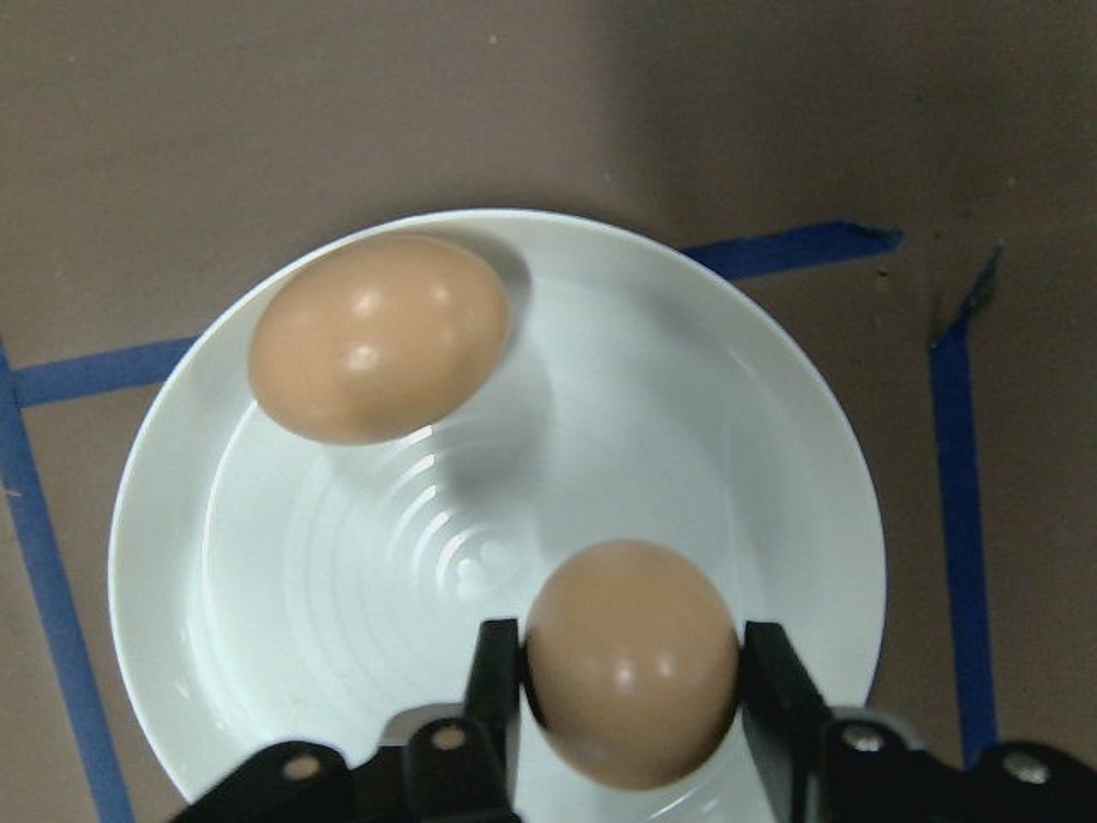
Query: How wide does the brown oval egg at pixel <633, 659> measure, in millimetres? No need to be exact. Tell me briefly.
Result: roughly 36 millimetres
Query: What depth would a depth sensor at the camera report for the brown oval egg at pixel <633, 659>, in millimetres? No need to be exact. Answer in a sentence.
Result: The brown oval egg at pixel <633, 659> sits about 128 millimetres away.
